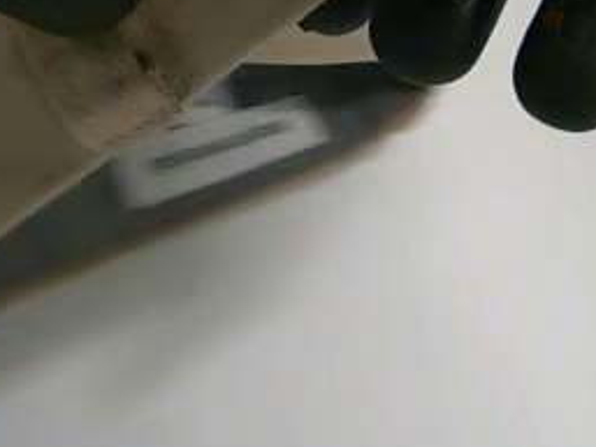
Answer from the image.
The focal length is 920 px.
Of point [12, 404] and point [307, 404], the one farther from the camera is point [307, 404].
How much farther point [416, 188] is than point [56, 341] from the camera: 10.3 centimeters.
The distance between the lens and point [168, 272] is 32.3 centimeters.
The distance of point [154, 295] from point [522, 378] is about 17.5 centimeters.
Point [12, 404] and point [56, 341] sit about 2.3 centimeters from each other.
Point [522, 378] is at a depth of 40.5 centimeters.
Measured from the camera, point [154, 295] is 31.9 centimeters away.
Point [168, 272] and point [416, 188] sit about 12.8 centimeters from each other.
